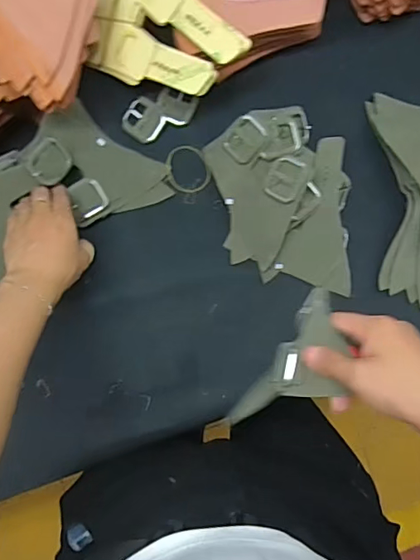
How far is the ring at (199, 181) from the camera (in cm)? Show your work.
Edge pixels: (189, 145), (189, 195)
Physical size ≈ 6.0 cm
Size in pixels = 195 - 145 = 50 px
Focal length ≈ 490 px
Depth = focal length × physical size / size in pixels = 490 × 6.0 / 50 = 58.8 cm
